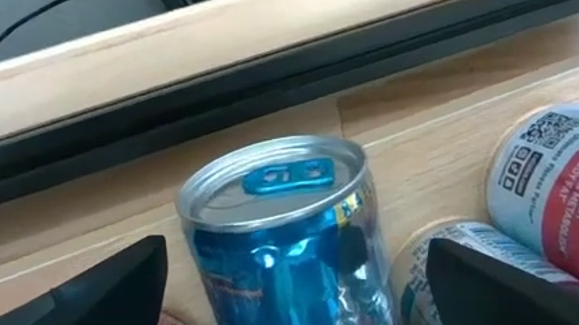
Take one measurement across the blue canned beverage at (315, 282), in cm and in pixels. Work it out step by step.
True size ≈ 4.7 cm
Edges: (212, 303), (388, 268)
Size in pixels = √((388 − 212)² + (303 − 268)²) = 179 px
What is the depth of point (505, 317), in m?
0.08
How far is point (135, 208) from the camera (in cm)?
17.5
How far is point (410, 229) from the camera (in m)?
0.16
